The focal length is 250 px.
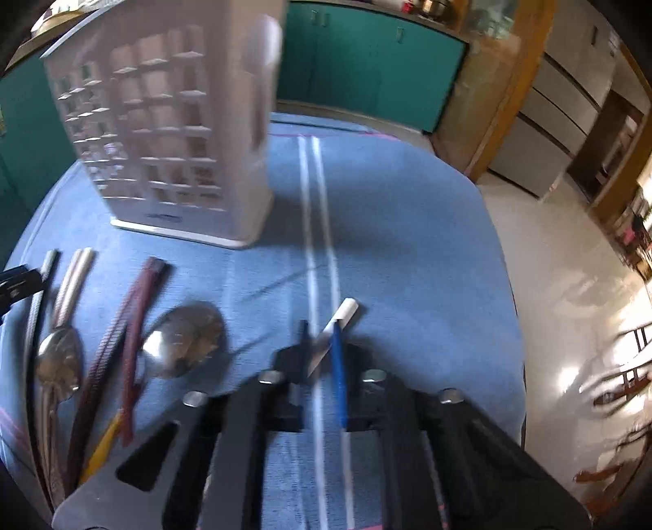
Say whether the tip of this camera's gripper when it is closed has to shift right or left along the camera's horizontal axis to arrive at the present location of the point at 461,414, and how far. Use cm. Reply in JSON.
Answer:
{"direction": "right", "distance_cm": 4.1}

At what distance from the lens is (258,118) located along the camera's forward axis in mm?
115

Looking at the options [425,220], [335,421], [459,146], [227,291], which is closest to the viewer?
[335,421]

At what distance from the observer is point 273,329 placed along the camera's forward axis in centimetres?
13.8

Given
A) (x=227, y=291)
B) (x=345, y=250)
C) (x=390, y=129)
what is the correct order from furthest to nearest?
(x=390, y=129), (x=345, y=250), (x=227, y=291)

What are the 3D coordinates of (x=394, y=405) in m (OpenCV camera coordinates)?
(0.022, 0.042, 0.065)

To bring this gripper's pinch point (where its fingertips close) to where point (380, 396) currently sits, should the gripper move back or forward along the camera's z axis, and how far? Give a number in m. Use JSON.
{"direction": "back", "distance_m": 0.058}

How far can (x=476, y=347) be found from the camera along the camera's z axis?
0.144 meters

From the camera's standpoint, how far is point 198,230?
164 millimetres

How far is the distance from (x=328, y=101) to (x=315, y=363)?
5.526 feet

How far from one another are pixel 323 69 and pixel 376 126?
1.661ft

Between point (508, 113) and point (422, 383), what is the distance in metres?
1.223

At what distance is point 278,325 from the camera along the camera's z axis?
5.50 inches

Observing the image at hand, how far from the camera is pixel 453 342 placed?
0.145m

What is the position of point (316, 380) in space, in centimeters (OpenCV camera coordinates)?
(-0.3, 6.2, 12.5)

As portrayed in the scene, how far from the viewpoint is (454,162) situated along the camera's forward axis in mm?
1108

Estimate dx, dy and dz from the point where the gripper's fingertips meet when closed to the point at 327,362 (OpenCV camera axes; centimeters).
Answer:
(0.2, 1.8, 0.3)

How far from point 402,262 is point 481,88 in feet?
4.189

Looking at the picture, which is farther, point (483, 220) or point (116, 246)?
point (483, 220)

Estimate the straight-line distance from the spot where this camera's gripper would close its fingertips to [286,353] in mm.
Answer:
35

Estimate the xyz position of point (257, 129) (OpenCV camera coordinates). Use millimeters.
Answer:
(-36, -74, 120)

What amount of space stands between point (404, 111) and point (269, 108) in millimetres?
1630

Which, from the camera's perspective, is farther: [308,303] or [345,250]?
[345,250]

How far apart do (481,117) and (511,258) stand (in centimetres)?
68.5

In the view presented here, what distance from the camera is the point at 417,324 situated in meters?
0.149

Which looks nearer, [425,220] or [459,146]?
[425,220]

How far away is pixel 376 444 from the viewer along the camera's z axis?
0.107m
